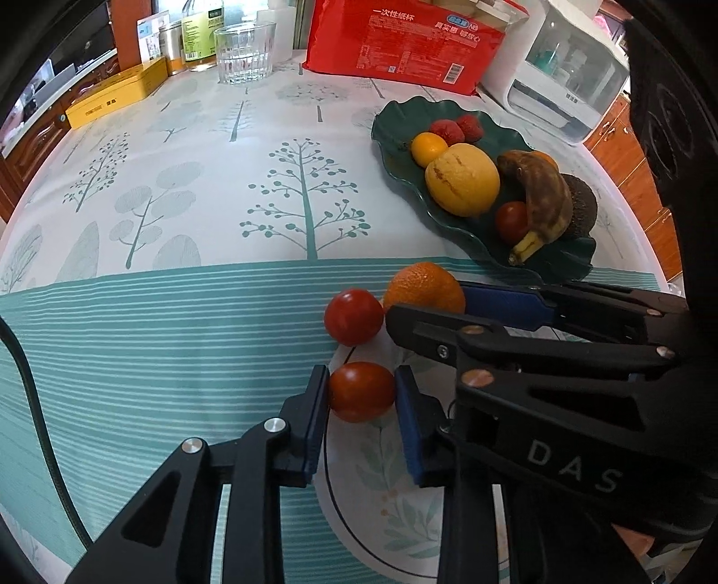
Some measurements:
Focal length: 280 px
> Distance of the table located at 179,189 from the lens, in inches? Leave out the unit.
6.5
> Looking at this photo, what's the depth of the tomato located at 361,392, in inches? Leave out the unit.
4.1
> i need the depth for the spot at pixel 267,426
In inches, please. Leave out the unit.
3.0
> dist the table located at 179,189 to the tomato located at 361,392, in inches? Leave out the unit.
7.6
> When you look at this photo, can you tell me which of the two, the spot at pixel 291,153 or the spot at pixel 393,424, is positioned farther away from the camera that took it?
spot at pixel 291,153
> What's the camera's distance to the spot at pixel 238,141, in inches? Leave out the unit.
7.7
